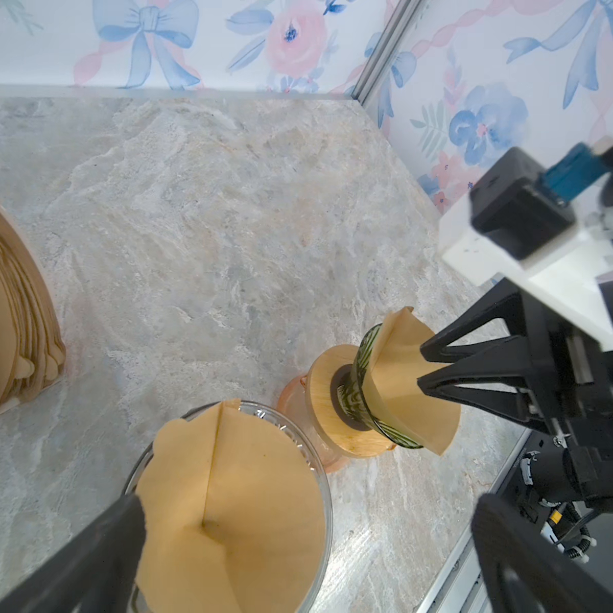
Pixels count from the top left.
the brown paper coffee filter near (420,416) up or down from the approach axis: down
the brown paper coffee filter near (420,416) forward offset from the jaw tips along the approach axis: 13.9 cm
